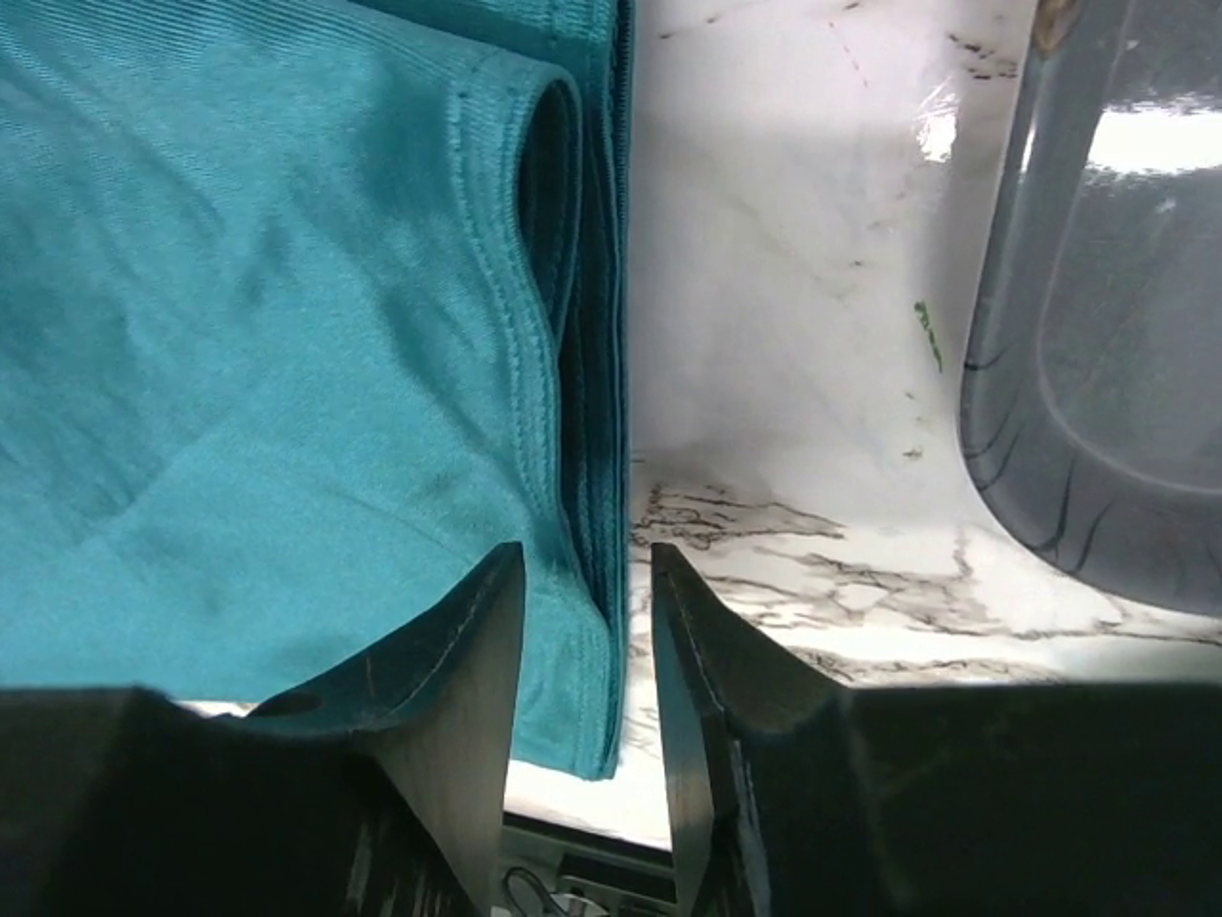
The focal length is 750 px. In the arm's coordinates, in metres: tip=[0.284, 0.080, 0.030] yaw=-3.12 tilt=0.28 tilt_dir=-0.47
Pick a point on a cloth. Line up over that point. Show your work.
Cloth: at (312, 234)
Spot straight below the gripper: (600, 521)
Offset right in the picture: about -0.049 m
Offset up in the picture: about 0.059 m
Picture right, in the arm's axes = (cos(yaw), sin(yaw)) = (cos(-3.12), sin(-3.12)) = (-1.000, -0.022)
Picture up, in the arm's axes = (-sin(yaw), cos(yaw)) = (0.022, -1.000)
Move = offset right * picture right + offset up * picture up = -0.049 * (-1.000, -0.022) + 0.059 * (0.022, -1.000) = (0.050, -0.058) m
Goal = tip + move = (0.284, 0.080) + (0.050, -0.058) = (0.334, 0.022) m
Length of the move = sqrt(0.050^2 + (-0.058)^2) = 0.077 m
Lined up before the move (within 0.02 m)? 0.077 >= 0.02, so no
